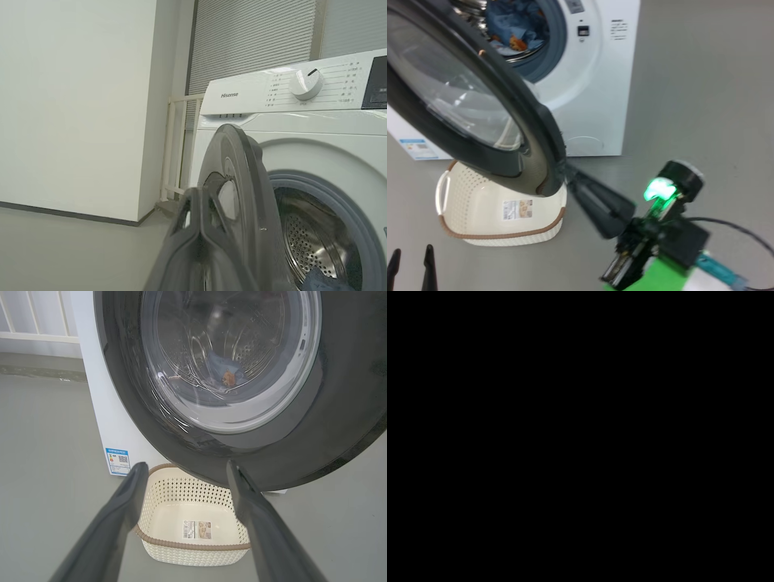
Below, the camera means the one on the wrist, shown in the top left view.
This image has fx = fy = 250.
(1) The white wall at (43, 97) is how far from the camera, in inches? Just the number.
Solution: 63.9
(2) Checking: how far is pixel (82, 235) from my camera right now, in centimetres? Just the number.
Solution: 145.0
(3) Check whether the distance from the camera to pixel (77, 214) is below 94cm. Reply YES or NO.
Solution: NO
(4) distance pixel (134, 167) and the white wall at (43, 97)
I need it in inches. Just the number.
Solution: 29.4
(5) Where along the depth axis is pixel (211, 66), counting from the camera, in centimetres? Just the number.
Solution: 166.7
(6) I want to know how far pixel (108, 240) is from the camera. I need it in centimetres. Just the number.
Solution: 143.0
